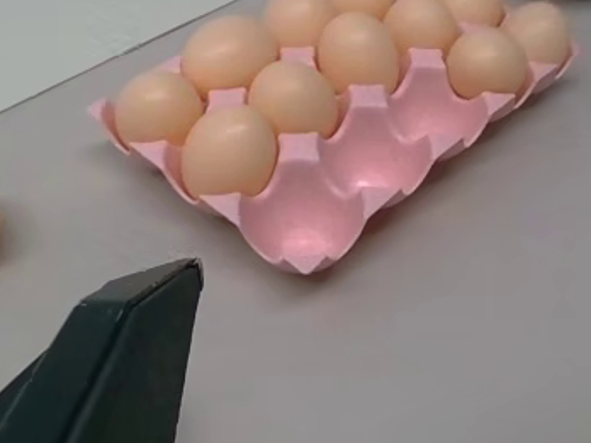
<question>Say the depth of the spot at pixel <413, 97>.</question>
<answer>About 31.9 centimetres</answer>
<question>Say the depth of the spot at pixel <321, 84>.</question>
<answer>About 29.6 centimetres</answer>
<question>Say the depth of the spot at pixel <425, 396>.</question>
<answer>About 23.4 centimetres</answer>
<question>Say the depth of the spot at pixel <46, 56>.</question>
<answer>About 37.7 centimetres</answer>
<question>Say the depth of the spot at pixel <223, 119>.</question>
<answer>About 27.2 centimetres</answer>
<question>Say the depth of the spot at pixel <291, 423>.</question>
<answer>About 22.7 centimetres</answer>
